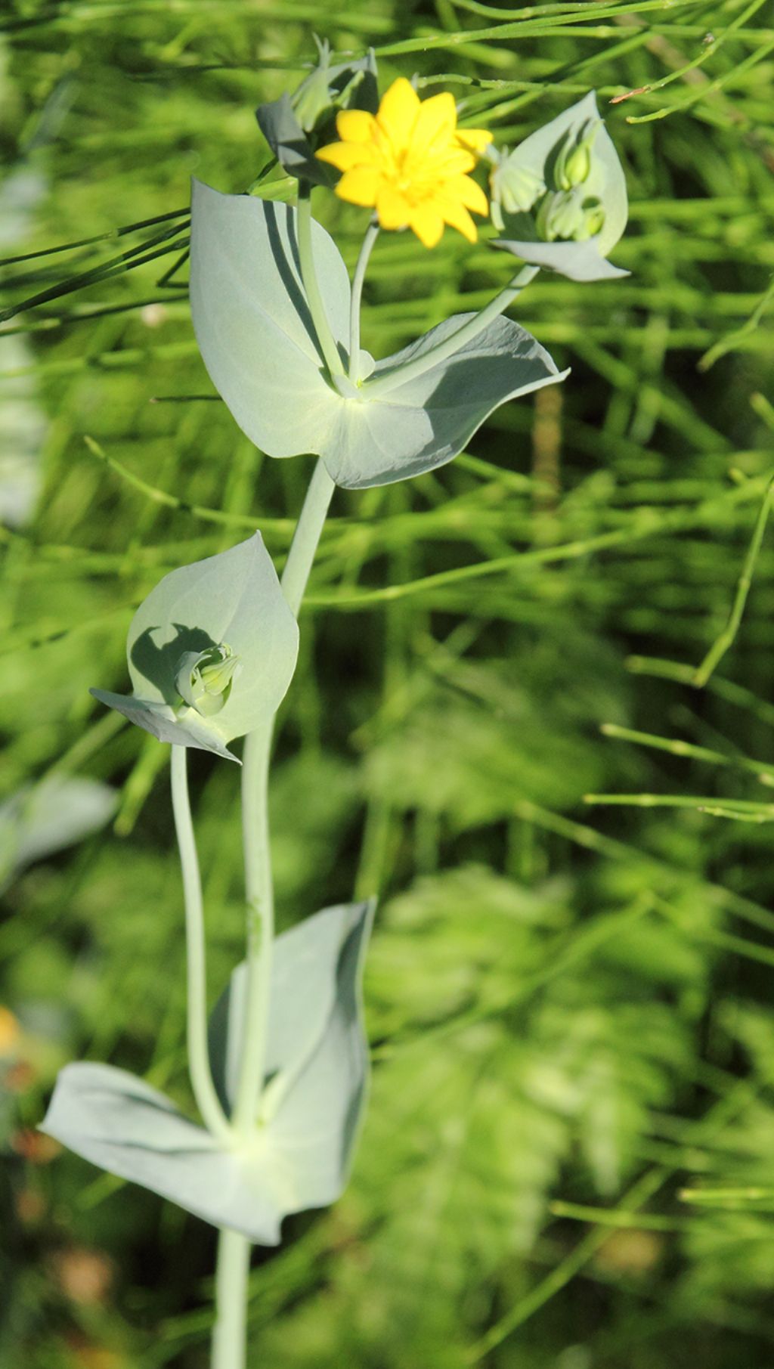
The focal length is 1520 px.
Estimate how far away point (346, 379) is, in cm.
13.3
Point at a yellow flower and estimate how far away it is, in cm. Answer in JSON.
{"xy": [410, 163], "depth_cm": 11.6}
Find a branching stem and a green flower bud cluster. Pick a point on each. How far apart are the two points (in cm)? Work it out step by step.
Branching stem: at (193, 957), depth ≈ 13.9 cm
Green flower bud cluster: at (549, 189), depth ≈ 12.4 cm
Offset across the image ≈ 7.2 cm
Depth offset = 13.9 - 12.4 = 1.5 cm
Distance = √(offset across the image² + depth offset²) = √(7.2² + 1.5²) = 7.4 cm
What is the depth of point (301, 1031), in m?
0.16
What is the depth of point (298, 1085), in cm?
15.9
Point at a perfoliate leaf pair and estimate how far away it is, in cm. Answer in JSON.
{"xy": [298, 374], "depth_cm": 13.5}
